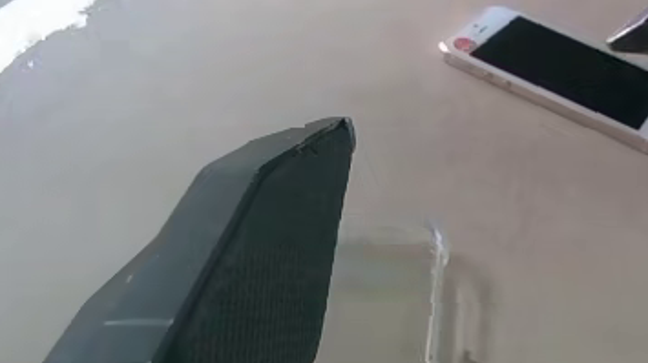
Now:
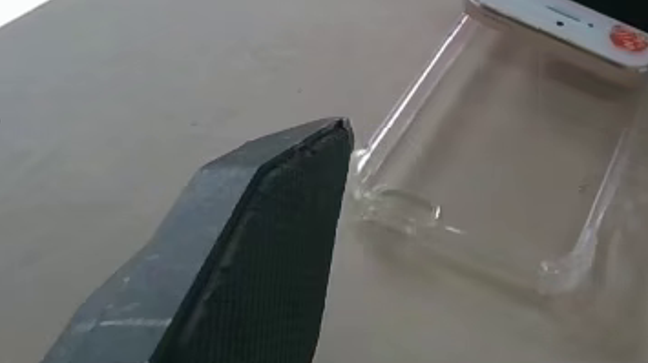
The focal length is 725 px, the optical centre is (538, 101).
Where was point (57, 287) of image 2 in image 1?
out of view
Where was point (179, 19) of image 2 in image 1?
out of view
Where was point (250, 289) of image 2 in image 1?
on the gripper
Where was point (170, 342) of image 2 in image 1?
on the gripper
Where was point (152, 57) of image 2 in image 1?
out of view
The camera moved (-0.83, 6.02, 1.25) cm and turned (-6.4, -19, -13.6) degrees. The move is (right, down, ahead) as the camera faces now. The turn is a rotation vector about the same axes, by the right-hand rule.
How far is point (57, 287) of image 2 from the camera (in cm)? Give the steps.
Match in image 1: out of view, so can't triangulate
Depth ≈ 13.4 cm
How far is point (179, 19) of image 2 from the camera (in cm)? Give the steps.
Match in image 1: out of view, so can't triangulate
Depth ≈ 18.7 cm
